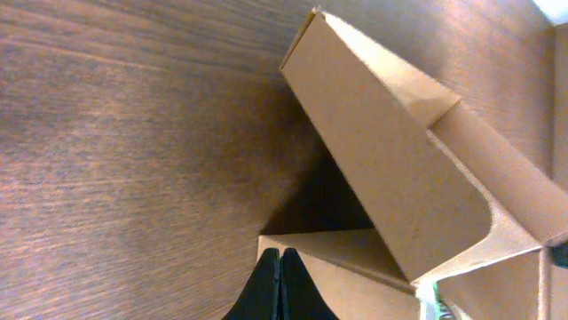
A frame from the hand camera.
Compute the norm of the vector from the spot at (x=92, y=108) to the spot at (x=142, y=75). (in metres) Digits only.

0.027

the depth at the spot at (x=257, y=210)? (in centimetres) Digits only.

17.7

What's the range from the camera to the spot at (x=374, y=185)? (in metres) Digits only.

0.115

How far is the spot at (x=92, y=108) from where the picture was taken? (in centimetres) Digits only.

12.4

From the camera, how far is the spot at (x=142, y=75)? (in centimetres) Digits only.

13.6

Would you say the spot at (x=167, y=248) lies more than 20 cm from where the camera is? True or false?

False.

